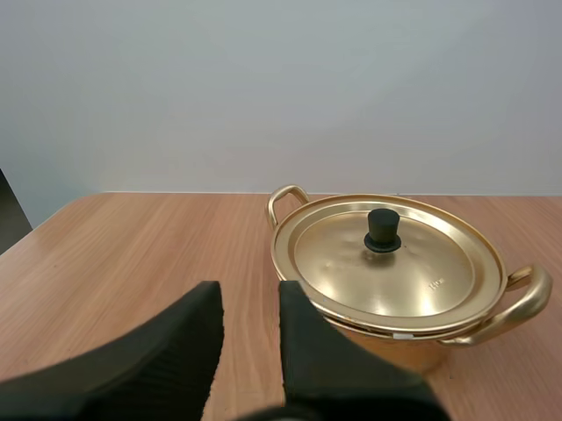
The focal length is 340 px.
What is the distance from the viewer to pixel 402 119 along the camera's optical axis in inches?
17.40

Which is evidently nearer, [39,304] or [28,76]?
[39,304]

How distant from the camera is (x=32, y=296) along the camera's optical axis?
1.058ft

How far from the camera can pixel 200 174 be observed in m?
0.50

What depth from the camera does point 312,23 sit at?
15.39 inches

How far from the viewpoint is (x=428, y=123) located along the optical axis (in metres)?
0.44

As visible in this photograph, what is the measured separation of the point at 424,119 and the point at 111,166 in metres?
0.44

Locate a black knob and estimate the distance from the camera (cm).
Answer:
(384, 230), 24.4 cm

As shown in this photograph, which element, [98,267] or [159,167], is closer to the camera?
[98,267]

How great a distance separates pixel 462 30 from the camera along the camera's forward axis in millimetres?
386

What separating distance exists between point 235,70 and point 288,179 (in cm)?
16.2

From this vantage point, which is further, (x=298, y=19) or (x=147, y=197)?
(x=147, y=197)

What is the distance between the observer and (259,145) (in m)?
0.47

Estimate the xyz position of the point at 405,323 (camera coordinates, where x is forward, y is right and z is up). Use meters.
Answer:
(0.194, 0.067, -0.065)

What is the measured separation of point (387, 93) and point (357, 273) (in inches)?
11.05

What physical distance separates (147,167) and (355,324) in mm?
410

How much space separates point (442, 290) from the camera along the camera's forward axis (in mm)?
219

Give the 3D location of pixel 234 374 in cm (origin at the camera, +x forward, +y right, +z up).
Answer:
(25.0, -3.9, -12.1)
